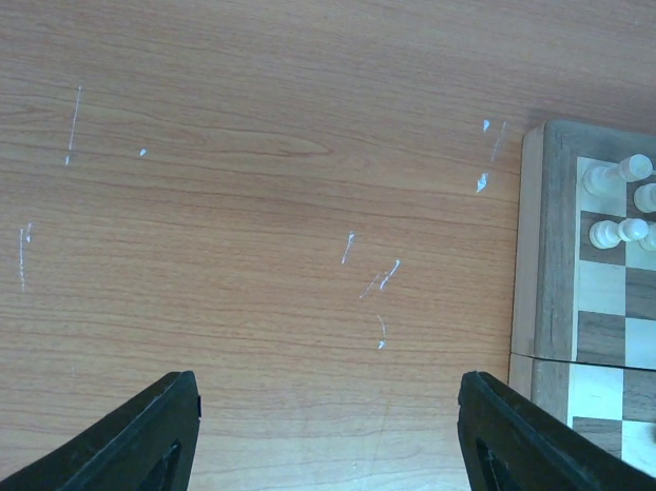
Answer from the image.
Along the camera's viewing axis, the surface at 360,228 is 0.25 m out.
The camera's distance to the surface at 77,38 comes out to 0.24 m.
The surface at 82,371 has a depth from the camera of 0.22 m.
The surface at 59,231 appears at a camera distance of 0.22 m.
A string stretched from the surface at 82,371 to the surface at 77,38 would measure 0.19 m.
